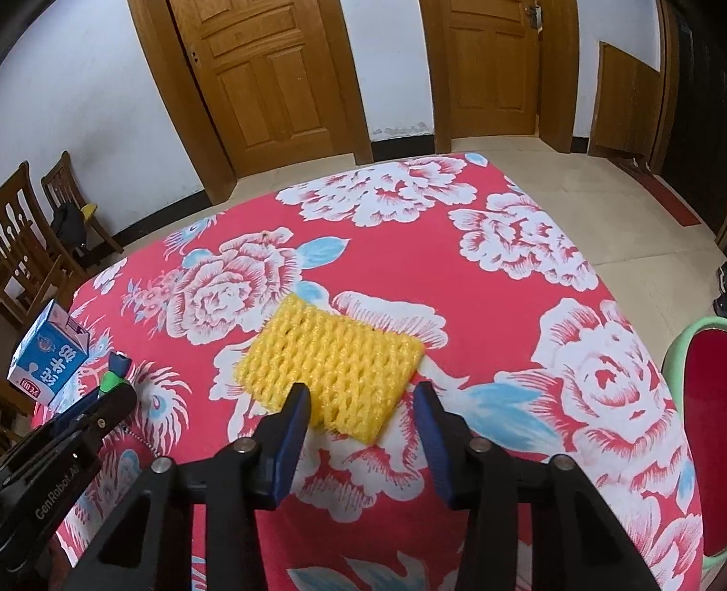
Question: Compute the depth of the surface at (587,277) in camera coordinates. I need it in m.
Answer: 0.149 meters

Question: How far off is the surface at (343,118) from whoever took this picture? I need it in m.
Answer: 1.443 meters

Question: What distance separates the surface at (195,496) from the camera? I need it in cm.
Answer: 5.8 centimeters

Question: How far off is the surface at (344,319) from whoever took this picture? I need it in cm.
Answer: 14.7 centimeters

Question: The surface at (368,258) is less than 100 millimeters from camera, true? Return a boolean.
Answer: false

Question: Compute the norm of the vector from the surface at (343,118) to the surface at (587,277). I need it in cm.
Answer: 165.2 centimeters

